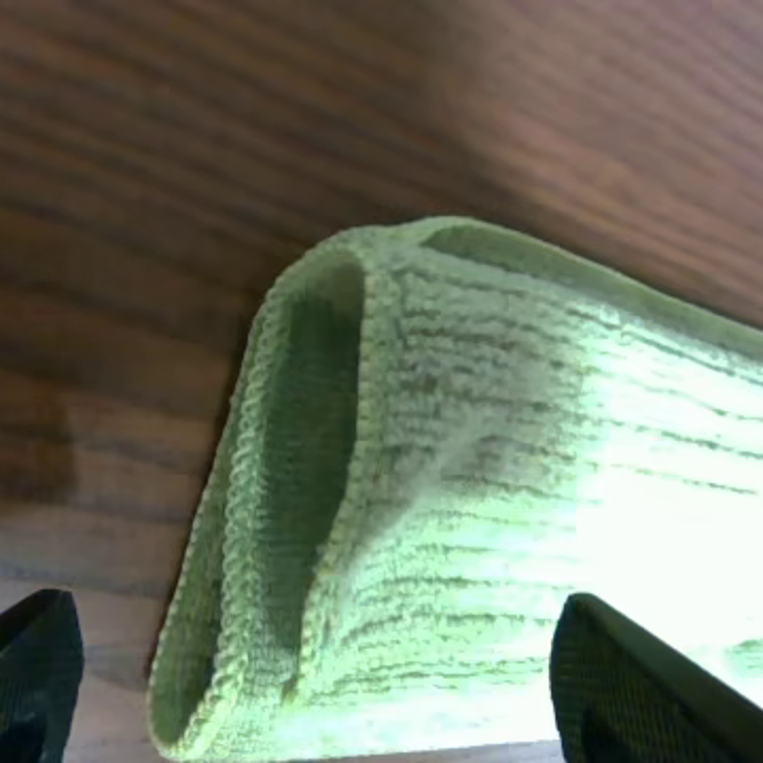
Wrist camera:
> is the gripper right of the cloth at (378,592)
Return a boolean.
False
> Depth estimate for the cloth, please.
About 11.2 cm.
